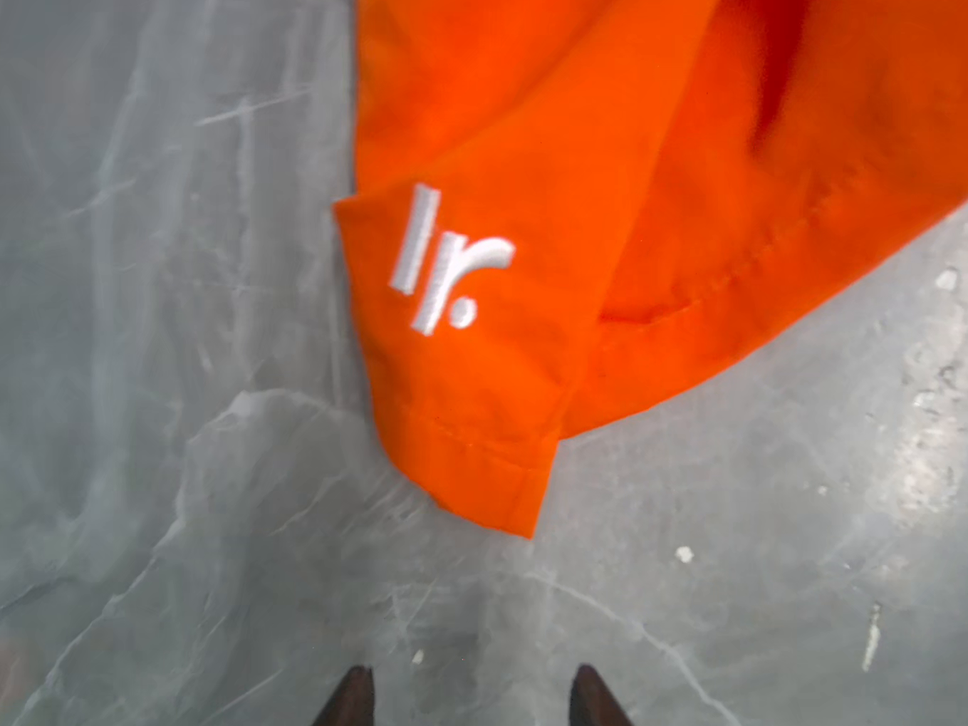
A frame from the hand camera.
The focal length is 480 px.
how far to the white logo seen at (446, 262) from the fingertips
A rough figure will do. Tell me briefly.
It measures 9 cm.
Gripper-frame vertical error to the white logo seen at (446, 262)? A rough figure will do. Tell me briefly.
Move 7 cm up.
